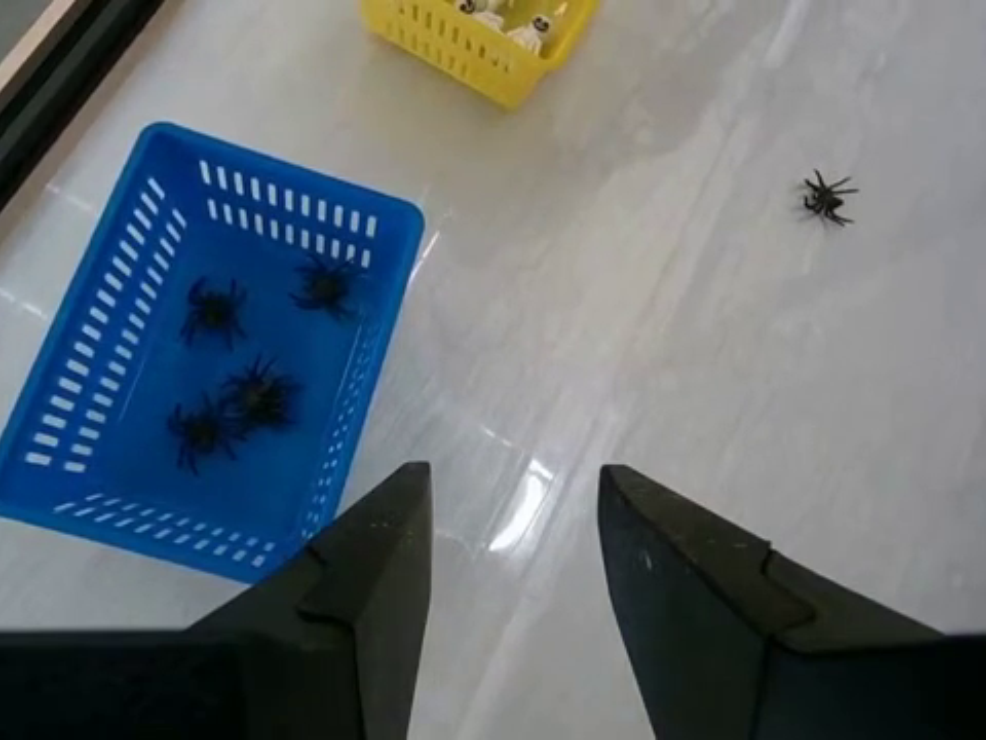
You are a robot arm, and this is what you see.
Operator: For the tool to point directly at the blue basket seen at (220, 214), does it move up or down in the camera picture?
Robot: Should be up.
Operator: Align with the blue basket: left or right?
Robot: Confirmed: left.
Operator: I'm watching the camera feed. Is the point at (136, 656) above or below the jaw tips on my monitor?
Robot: In the frame, the point at (136, 656) is below the jaw tips.
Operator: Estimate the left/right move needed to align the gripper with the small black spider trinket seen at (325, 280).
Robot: Best guess: 0.071 meters left.
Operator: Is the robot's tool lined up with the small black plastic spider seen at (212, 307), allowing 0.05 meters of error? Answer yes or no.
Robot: No.
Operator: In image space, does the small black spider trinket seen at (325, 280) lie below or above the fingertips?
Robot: The small black spider trinket seen at (325, 280) appears above the fingertips in the picture.
